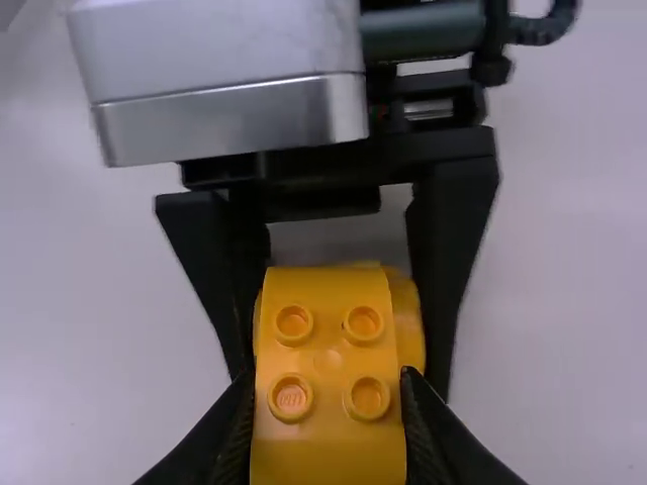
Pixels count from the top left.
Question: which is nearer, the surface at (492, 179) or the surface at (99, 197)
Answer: the surface at (492, 179)

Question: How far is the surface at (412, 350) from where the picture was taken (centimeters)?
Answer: approx. 10.8cm

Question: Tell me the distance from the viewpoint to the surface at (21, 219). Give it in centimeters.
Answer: approx. 21.8cm

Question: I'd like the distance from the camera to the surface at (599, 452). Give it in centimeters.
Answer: approx. 12.6cm

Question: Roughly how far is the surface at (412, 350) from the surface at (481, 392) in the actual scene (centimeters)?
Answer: approx. 5.1cm

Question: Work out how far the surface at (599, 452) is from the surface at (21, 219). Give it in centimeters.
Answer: approx. 28.4cm

